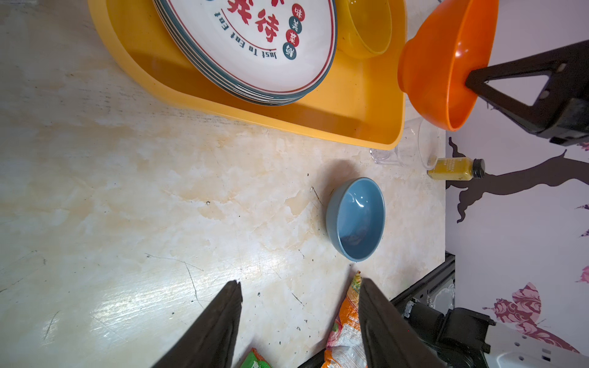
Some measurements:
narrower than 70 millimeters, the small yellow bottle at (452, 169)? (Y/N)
Y
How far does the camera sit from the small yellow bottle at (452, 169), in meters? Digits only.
0.498
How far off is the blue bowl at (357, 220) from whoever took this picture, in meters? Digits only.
0.352
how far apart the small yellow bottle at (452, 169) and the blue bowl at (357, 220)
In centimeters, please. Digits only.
32.1
